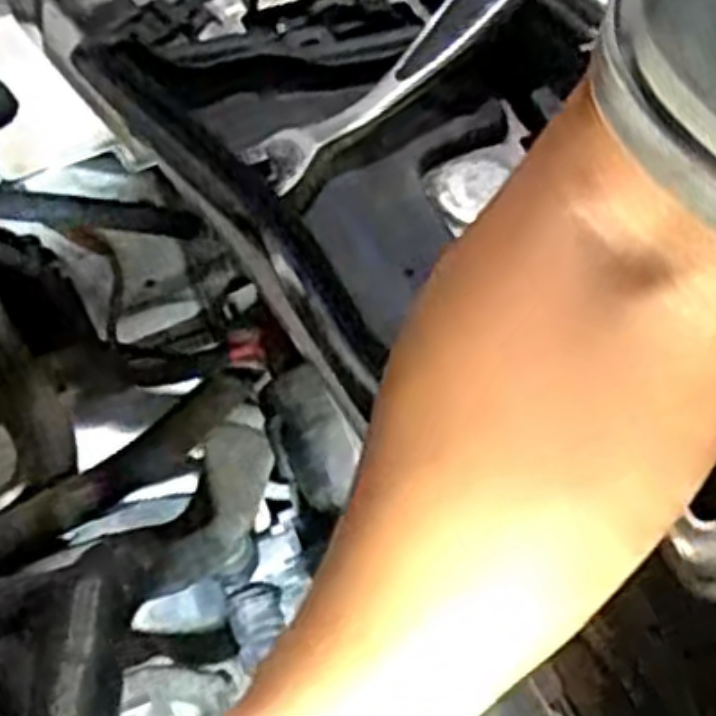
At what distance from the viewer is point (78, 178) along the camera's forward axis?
581 mm

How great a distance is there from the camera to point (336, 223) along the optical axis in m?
0.51

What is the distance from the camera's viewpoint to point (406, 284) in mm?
493

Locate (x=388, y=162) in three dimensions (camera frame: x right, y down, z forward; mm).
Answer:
(16, -95, 550)

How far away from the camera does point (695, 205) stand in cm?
25.5

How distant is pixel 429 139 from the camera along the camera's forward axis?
55.7cm

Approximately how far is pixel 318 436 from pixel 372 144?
0.483 feet

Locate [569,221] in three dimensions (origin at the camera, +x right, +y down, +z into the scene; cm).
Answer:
(5.4, -3.4, 28.1)

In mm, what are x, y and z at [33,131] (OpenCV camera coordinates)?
(-155, -108, 552)

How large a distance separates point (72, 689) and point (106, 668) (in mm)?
18

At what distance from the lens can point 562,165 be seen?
281mm

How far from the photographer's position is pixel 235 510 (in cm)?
66.8

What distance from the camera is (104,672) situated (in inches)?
20.80

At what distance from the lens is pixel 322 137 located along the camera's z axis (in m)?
0.51

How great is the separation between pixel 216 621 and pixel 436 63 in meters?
0.53

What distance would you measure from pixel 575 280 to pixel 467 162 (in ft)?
0.96
